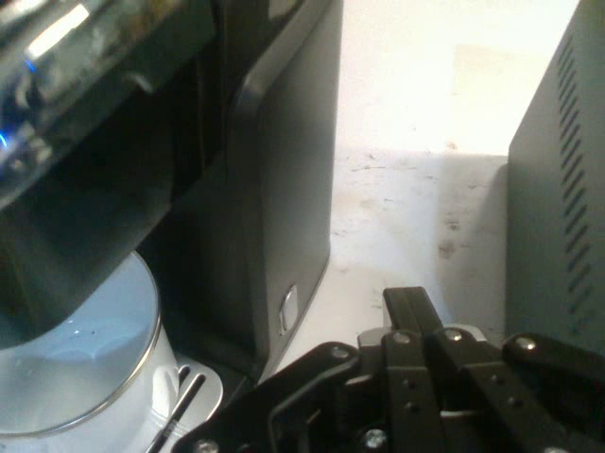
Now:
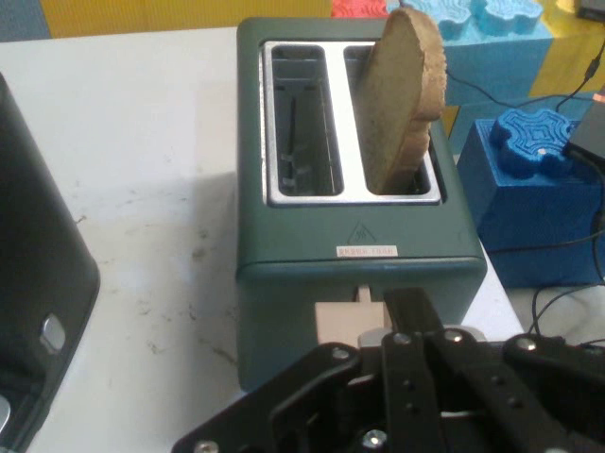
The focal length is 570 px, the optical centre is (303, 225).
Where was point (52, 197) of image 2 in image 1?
[331, 142]
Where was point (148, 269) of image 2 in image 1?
[384, 253]
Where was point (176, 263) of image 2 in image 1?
[418, 254]
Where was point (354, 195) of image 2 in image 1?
out of view
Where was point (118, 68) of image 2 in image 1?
[364, 14]
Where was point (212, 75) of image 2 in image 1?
[471, 38]
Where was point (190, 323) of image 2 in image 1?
hidden
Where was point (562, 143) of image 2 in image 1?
out of view
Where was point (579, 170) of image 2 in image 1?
out of view
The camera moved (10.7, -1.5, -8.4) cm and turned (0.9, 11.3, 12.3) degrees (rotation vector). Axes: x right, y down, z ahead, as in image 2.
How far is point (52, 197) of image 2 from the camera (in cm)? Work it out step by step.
Same point in image 1: (331, 142)
Lens distortion: small
Corrected for the turn = (331, 142) rotated by (-0.9, -11.3, -12.3) degrees = (201, 158)
Disparity in x = 201 - 52 = 149 px
Pixels from centre = 201 - 303 = -102 px
Depth = (focal length * move right - pixels from centre * move ahead) / disparity = (570 * 10.7 - (-102) * (-8.4)) / 149 = (6099 - 856.8) / 149 = 5242.2 / 149 = 35.2 cm
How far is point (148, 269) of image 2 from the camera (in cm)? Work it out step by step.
Same point in image 1: (384, 253)
Lens distortion: small
Corrected for the turn = (384, 253) rotated by (-0.9, -11.3, -12.3) degrees = (277, 256)
Disparity in x = 277 - 148 = 129 px
Pixels from centre = 277 - 303 = -26 px
Depth = (focal length * move right - pixels from centre * move ahead) / disparity = (570 * 10.7 - (-26) * (-8.4)) / 129 = (6099 - 218.4) / 129 = 5880.6 / 129 = 45.6 cm
